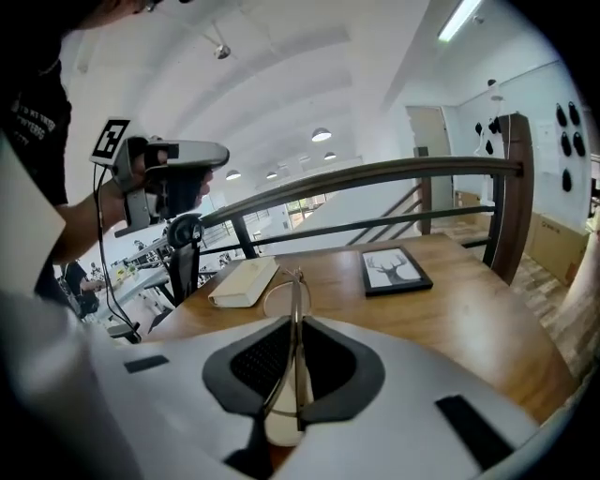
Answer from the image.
does point [263, 122] sit further than 20 ft away from the lens
Answer in JSON.

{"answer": false}

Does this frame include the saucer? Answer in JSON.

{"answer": false}

Locate a dark metal railing with one point. Answer in JSON.

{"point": [394, 171]}

For this image, determine the depth of point [246, 124]. (Unit: feet) Answer in JSON.

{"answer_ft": 10.4}

